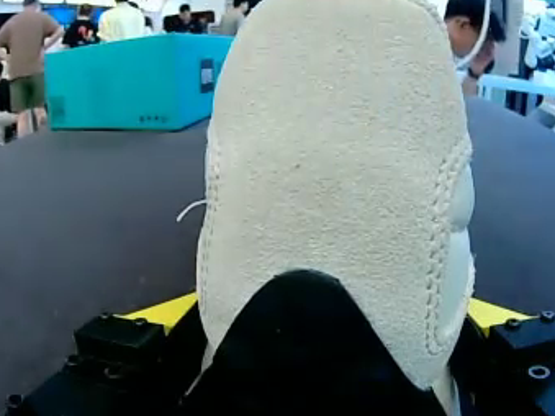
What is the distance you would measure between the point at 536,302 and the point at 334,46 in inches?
6.25

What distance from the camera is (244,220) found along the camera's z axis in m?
0.078

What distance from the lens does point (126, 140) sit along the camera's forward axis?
17.27 inches

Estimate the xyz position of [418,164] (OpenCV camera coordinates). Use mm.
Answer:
(30, -9, 70)

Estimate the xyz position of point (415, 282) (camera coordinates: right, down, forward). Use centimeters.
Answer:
(2.9, 1.7, 7.1)

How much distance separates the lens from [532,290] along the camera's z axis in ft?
0.472

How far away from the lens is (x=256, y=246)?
77mm

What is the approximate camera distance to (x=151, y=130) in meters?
0.487

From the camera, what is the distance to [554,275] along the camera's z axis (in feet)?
0.493

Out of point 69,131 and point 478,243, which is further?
point 69,131

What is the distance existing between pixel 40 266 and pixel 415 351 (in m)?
0.208

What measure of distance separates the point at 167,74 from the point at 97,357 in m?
0.444

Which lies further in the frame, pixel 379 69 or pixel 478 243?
pixel 478 243

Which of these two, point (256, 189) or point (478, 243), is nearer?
point (256, 189)

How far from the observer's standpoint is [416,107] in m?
0.070

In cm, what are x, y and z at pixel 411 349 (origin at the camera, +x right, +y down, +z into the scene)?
(2.9, 3.3, 7.0)

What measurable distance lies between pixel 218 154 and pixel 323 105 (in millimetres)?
28

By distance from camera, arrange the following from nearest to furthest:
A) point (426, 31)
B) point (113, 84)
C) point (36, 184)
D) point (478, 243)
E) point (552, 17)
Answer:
1. point (426, 31)
2. point (478, 243)
3. point (36, 184)
4. point (113, 84)
5. point (552, 17)

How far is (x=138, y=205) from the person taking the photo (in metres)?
0.256

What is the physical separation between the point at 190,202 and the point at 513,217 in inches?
9.78

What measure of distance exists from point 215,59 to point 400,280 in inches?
22.33

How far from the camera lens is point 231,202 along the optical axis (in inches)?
3.16

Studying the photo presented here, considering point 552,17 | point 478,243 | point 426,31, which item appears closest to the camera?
point 426,31
